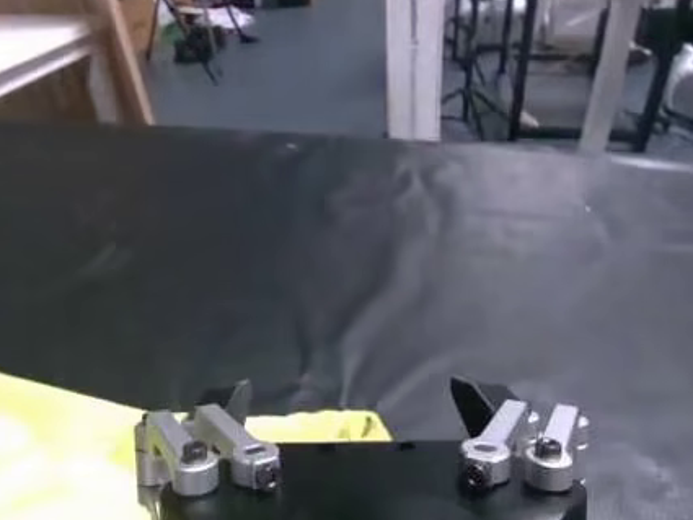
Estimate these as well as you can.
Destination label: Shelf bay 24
(1) Which of these two is further from the camera: the spot at x=336, y=305, the spot at x=589, y=215?
Solution: spot at x=589, y=215
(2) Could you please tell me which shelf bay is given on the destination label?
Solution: Shelf bay 24
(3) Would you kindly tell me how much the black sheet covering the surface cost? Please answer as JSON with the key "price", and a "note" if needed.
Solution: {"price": null, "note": "The photo doesn't show what the black sheet cost, so I can't tell."}
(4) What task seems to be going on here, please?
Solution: Possibly handling a yellow, cloth-like item
(5) Is it the spot at x=134, y=266 or the spot at x=294, y=427 that's closer to the camera?
Solution: spot at x=294, y=427
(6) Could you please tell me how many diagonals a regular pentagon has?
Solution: A regular pentagon has five diagonals.
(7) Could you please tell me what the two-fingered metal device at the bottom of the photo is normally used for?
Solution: Gripping and moving objects
